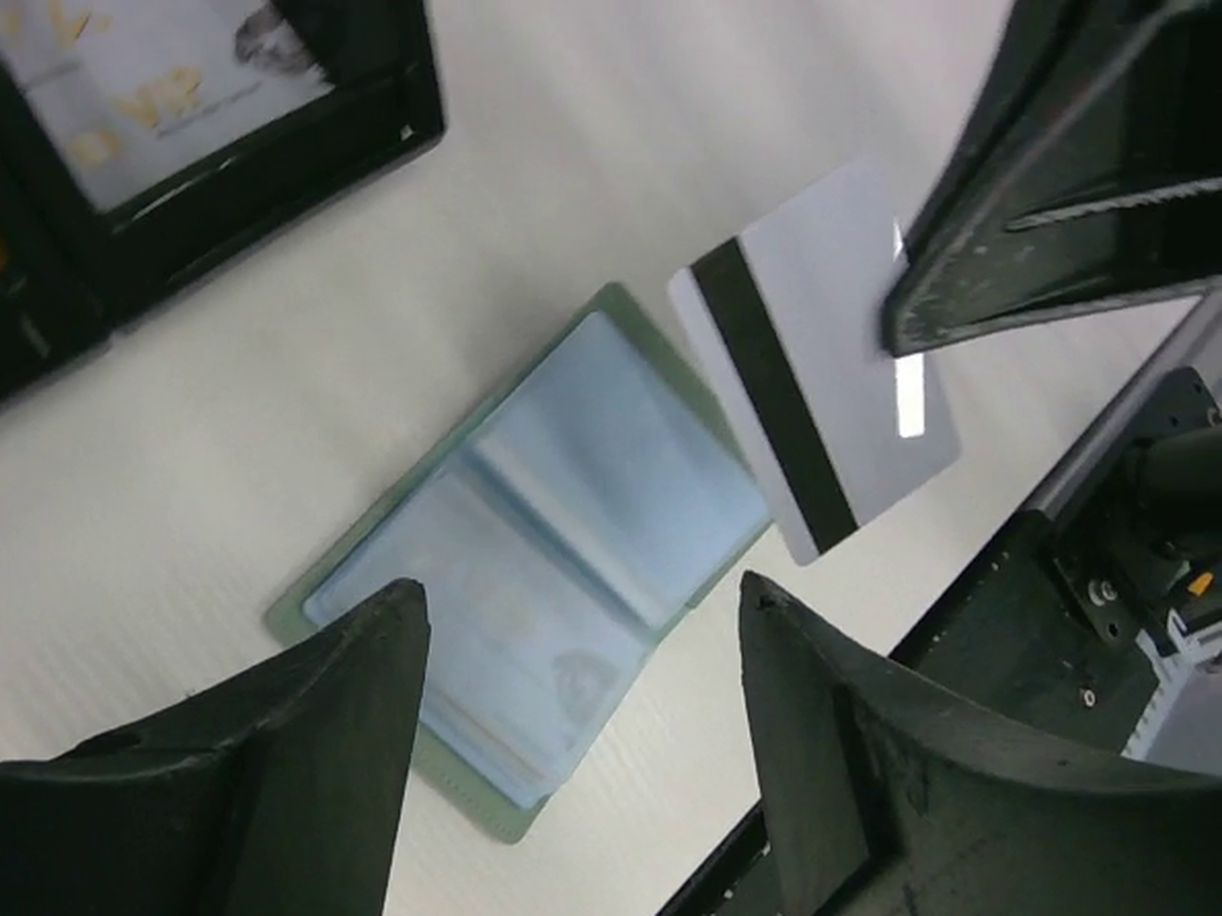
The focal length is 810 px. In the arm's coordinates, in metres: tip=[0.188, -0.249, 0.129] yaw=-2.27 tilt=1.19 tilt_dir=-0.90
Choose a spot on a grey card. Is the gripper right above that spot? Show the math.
Grey card: at (841, 426)
Spot straight below the gripper: (419, 644)
Offset right in the image ≈ 0.068 m
Offset up in the image ≈ 0.044 m
Image right, in the arm's axes = (cos(yaw), sin(yaw)) = (cos(-2.27), sin(-2.27)) = (-0.644, -0.765)
Image up, in the arm's axes = (-sin(yaw), cos(yaw)) = (0.765, -0.644)
Move = offset right × image right + offset up × image up = 0.068 × (-0.644, -0.765) + 0.044 × (0.765, -0.644) = (-0.010, -0.080) m
Target = tip + move = (0.188, -0.249) + (-0.010, -0.080) = (0.178, -0.329) m
Length of the move = √((-0.010)² + (-0.080)²) = 0.081 m
Lined up (within 0.02 m)? 0.081 ≥ 0.02, so no
